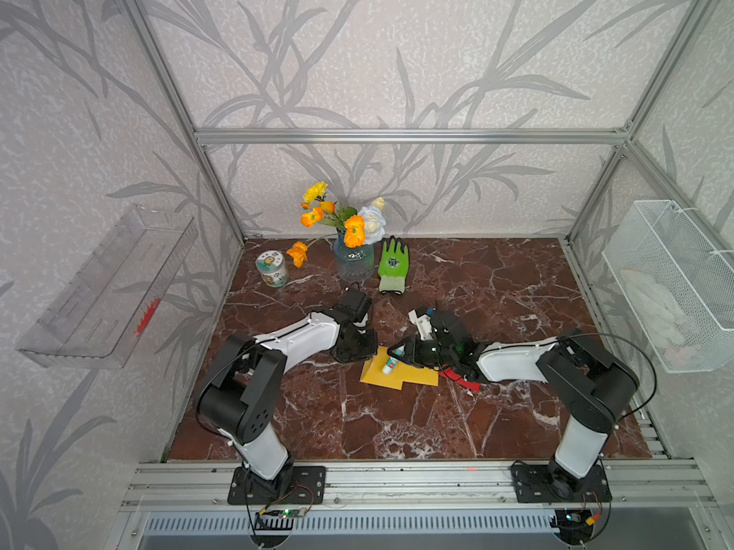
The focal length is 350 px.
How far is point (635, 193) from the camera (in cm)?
97.1
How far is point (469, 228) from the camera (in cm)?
125.0
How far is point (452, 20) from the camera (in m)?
0.78
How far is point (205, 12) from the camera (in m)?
0.76
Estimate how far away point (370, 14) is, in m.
0.77
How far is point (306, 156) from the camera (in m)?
1.03
